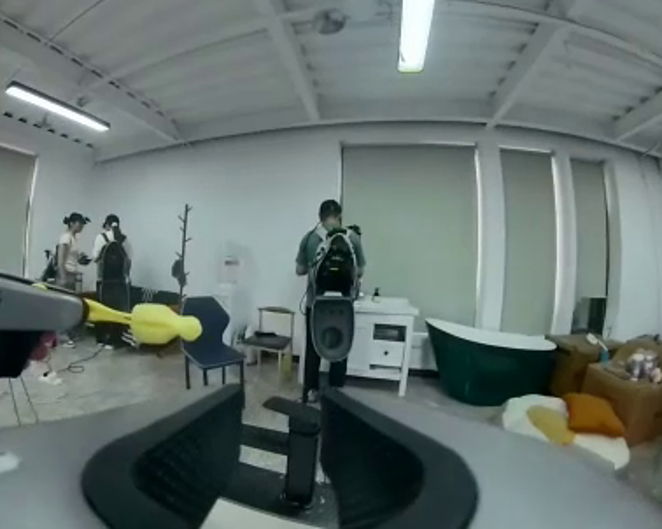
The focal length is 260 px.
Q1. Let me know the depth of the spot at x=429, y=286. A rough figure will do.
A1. 2.9 m

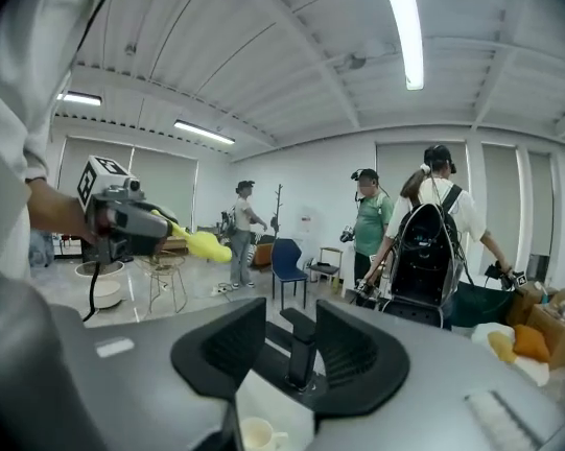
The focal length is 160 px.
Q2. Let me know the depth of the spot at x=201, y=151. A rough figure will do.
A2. 4.2 m

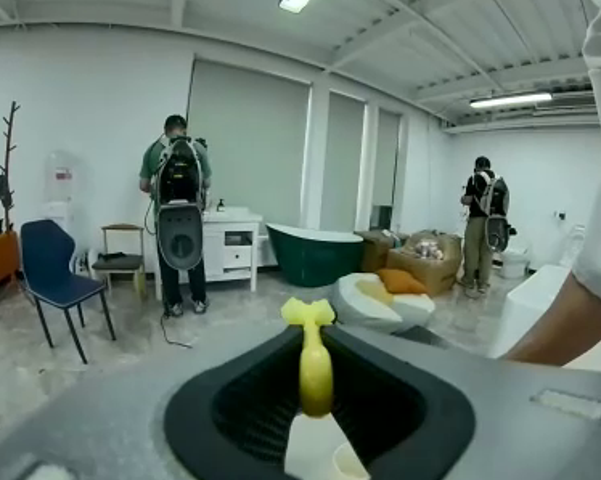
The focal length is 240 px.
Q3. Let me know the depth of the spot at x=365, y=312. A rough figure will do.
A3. 1.9 m

